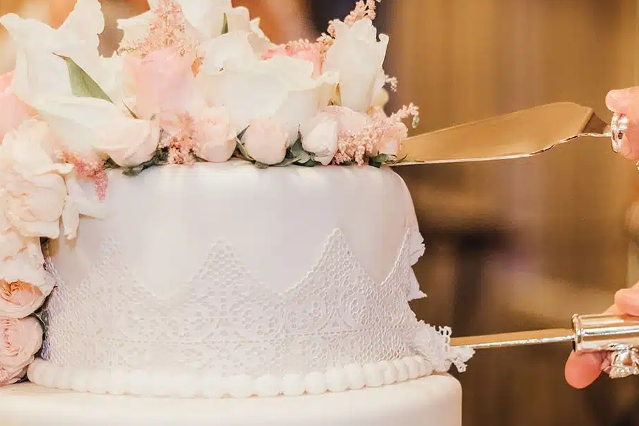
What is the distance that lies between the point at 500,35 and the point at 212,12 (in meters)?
2.78

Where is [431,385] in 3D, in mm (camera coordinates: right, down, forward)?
(155, 239, 1449)

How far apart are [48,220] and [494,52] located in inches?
119

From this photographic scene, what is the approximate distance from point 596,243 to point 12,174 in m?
3.10

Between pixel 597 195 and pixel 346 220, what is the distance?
2.88 meters

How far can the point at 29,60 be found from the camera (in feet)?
4.49

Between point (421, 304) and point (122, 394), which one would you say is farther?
point (421, 304)

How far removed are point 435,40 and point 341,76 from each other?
2692 mm

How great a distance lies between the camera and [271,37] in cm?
402

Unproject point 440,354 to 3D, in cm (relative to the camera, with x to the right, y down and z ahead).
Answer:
(18, 21, 154)

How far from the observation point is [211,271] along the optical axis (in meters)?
1.33

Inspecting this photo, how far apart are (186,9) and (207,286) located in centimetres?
41

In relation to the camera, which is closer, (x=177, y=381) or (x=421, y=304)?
(x=177, y=381)

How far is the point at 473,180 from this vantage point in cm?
404

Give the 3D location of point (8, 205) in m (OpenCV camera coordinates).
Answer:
(-0.40, -0.01, 1.34)

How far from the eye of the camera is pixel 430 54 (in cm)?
408

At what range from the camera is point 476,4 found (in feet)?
13.5

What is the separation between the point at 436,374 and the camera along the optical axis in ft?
5.11

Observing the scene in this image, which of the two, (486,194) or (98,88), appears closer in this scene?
(98,88)

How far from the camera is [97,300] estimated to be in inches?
54.6

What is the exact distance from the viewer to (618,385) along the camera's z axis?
13.1ft
